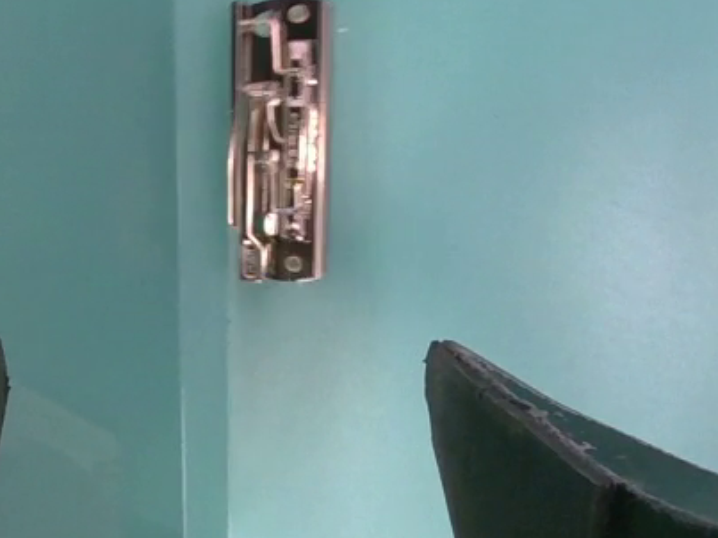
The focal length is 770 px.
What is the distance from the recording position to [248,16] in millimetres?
261

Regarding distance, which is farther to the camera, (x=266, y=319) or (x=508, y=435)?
(x=266, y=319)

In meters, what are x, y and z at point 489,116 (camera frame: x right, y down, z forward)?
(0.043, -0.051, 0.268)

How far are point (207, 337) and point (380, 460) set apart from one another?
0.08 metres

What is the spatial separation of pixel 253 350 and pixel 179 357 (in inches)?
1.14

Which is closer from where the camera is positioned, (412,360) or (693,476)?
(693,476)

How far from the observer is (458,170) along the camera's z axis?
0.27 meters

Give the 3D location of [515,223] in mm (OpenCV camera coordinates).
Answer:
(52, -15, 272)

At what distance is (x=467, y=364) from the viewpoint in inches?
5.23

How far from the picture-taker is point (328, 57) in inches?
10.42

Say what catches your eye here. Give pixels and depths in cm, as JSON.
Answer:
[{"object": "small metal clip", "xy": [282, 139], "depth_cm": 26.6}]

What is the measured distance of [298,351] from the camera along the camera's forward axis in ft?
0.93

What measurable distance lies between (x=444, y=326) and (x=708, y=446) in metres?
0.09

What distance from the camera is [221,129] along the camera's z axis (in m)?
0.27

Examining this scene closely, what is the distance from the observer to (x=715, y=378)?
275mm

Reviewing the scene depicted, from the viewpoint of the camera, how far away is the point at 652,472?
0.09 meters

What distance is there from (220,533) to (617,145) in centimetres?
20.0

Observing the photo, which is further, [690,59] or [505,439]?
[690,59]
